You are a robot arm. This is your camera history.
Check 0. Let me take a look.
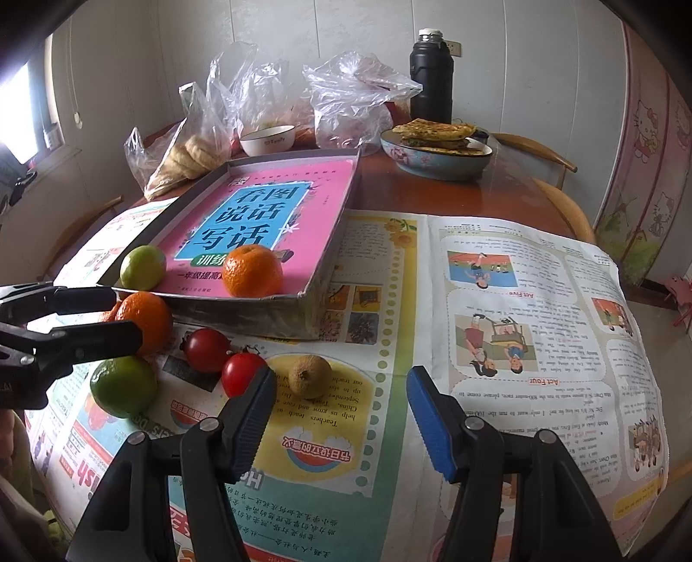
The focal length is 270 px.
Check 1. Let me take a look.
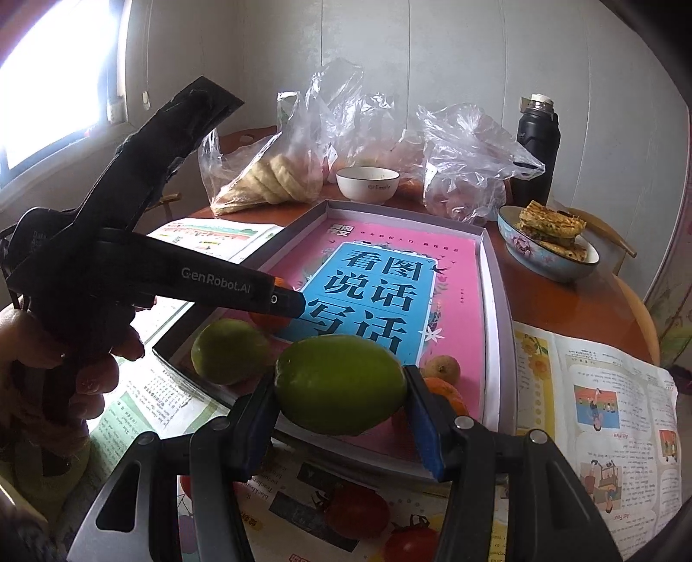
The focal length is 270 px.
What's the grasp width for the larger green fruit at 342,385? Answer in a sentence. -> It measures about 0.051 metres.
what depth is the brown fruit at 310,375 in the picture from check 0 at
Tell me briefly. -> Estimated at 0.130 metres.
